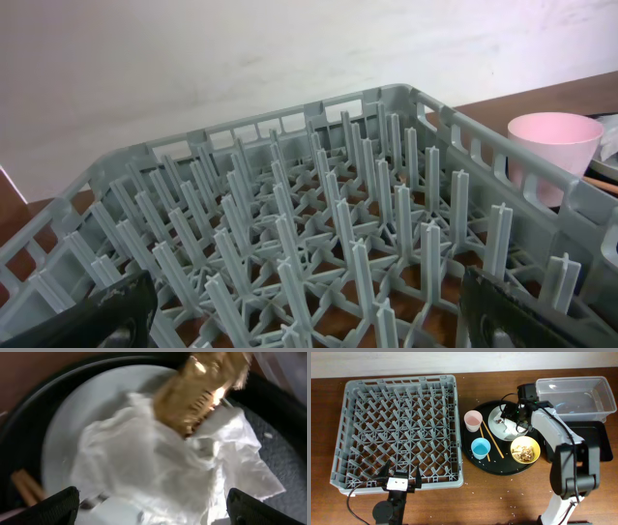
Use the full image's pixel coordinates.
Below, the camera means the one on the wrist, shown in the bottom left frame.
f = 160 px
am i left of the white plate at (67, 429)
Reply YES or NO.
NO
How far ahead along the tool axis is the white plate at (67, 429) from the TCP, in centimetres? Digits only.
7.9
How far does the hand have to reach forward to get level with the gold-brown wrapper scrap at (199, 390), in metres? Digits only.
0.049
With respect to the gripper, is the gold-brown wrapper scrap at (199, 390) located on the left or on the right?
right
